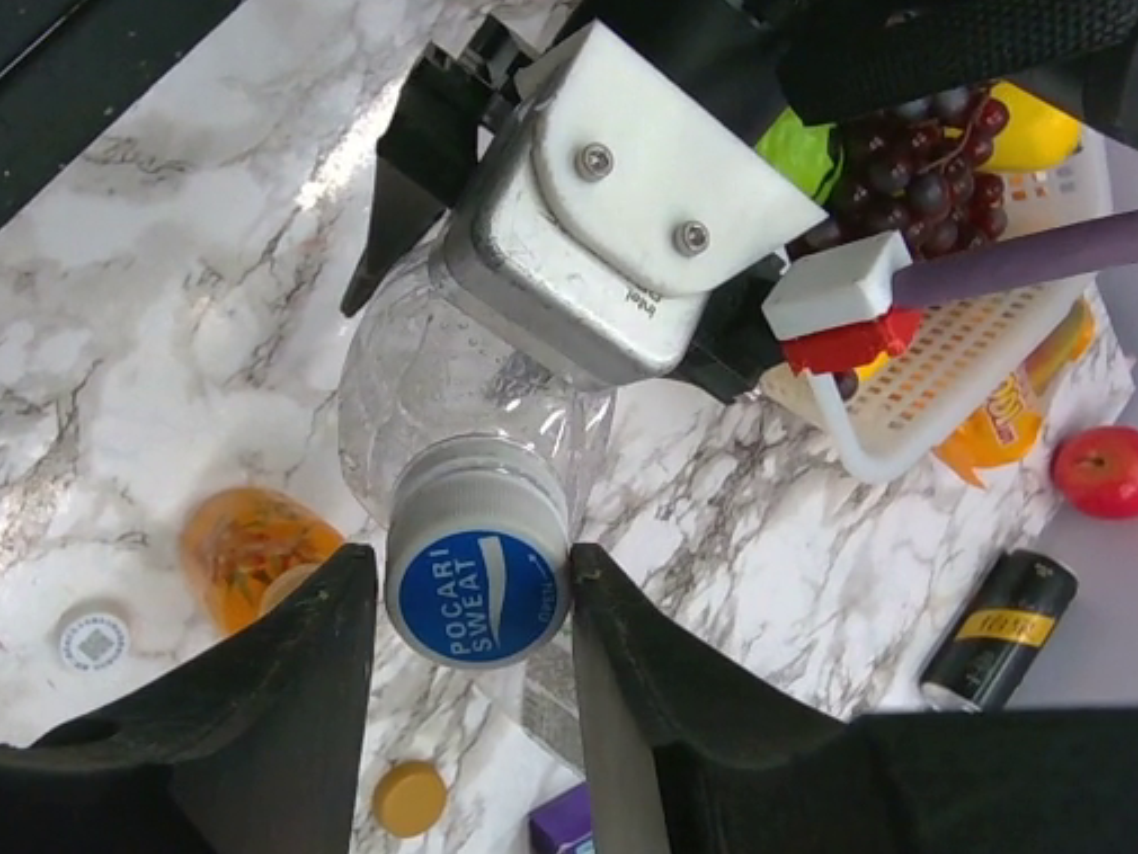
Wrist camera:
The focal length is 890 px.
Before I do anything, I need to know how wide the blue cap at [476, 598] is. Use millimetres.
28 millimetres
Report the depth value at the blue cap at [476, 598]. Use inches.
5.5 inches
